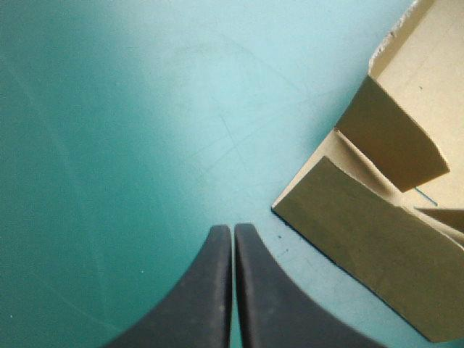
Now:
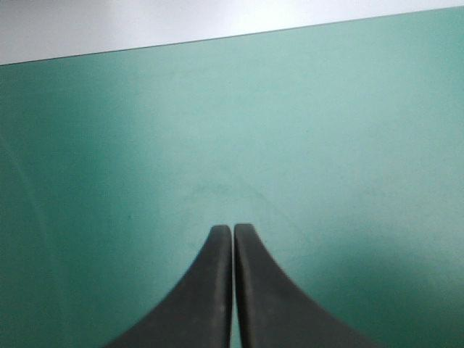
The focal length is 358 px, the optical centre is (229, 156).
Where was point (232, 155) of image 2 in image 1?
[220, 13]
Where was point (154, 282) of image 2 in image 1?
[157, 142]
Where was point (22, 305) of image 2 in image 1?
[40, 172]
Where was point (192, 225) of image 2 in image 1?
[186, 88]
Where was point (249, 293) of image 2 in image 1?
on the gripper
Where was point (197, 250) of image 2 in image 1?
[194, 111]
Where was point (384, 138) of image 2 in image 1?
out of view
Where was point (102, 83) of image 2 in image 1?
out of view
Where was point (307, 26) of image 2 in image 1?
out of view
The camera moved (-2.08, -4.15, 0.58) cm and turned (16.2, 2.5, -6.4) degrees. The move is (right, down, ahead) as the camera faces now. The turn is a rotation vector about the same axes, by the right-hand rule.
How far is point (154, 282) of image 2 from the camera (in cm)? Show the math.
Same point in image 1: (157, 142)
Lens distortion: small
Corrected for the turn = (157, 142) rotated by (-16.2, -2.5, 6.4) degrees = (135, 236)
Disparity in y = 236 − 282 = -46 px
Pixels from centre = 236 − 156 = 80 px
Depth = (focal length × move down − pixels from centre × move ahead) ÷ disparity = (358 × (-4.15) − 80 × 0.58) ÷ (-46) = (-1485.7 − 46.4) ÷ (-46) = -1532.1 ÷ (-46) = 33.3 cm
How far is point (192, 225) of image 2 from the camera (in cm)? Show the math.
Same point in image 1: (186, 88)
Lens distortion: small
Corrected for the turn = (186, 88) rotated by (-16.2, -2.5, 6.4) degrees = (173, 185)
Disparity in y = 185 − 225 = -40 px
Pixels from centre = 185 − 156 = 29 px
Depth = (focal length × move down − pixels from centre × move ahead) ÷ disparity = (358 × (-4.15) − 29 × 0.58) ÷ (-40) = (-1485.7 − 16.82) ÷ (-40) = -1502.52 ÷ (-40) = 37.6 cm
